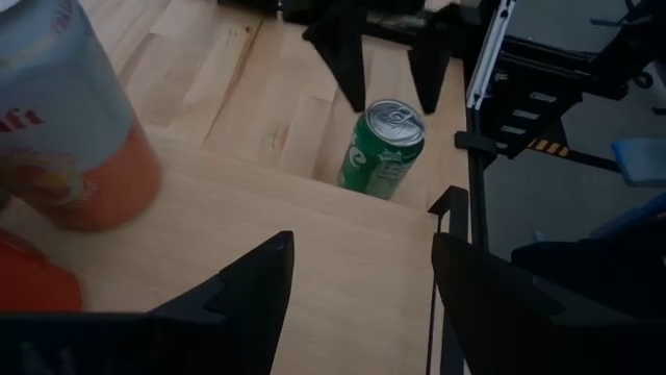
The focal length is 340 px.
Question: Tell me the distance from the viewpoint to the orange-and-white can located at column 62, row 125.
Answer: 12.4 centimetres.

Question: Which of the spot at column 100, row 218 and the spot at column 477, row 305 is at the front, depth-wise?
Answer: The spot at column 477, row 305.

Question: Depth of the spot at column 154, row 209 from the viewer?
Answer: 19.9 centimetres.

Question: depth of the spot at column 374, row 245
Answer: 21.1 centimetres.

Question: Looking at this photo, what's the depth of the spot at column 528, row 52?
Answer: 55.8 centimetres.

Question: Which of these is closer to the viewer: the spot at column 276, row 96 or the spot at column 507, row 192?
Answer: The spot at column 276, row 96.

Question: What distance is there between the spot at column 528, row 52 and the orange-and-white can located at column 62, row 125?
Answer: 64.1 centimetres.

